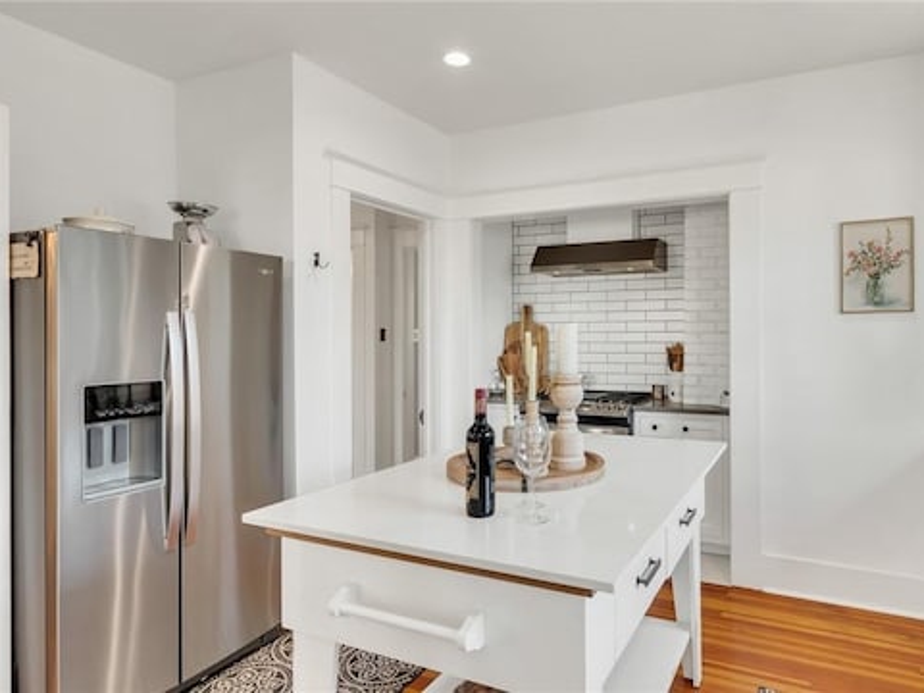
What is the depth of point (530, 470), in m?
1.670
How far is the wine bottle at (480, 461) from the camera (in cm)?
155.4
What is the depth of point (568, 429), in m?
1.972
